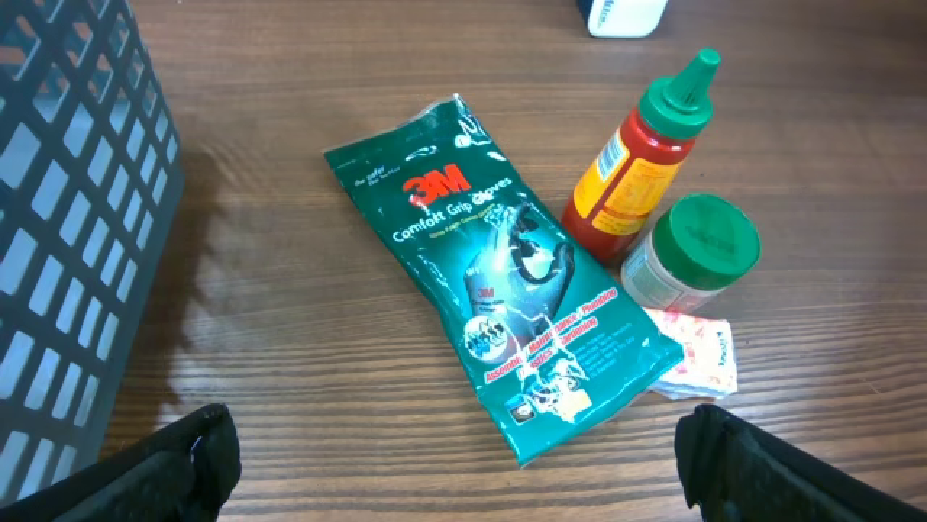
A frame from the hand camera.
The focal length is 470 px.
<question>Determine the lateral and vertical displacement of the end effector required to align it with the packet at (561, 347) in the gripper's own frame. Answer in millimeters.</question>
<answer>Right 66 mm, down 121 mm</answer>
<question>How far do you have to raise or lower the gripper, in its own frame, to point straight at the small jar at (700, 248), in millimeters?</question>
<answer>Down 56 mm</answer>
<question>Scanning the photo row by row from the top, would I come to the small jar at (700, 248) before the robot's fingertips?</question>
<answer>Yes</answer>
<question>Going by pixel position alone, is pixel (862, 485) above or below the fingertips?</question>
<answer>Below</answer>
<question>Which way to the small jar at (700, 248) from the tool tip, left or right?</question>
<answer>Right</answer>
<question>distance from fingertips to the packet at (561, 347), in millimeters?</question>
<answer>237 mm</answer>
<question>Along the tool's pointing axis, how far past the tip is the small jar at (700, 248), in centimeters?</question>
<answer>21.1 cm</answer>
